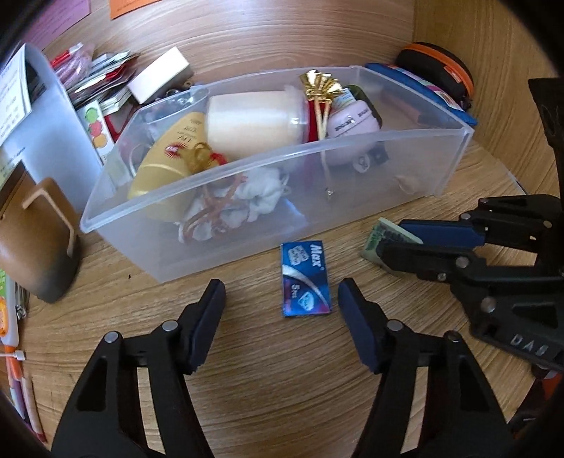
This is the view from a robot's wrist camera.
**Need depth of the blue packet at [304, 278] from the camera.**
122 millimetres

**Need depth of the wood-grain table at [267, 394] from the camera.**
89 millimetres

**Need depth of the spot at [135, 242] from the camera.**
91 millimetres

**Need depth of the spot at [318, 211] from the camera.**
125 millimetres

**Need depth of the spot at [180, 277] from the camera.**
133 millimetres

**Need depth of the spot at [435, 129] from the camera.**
99 millimetres

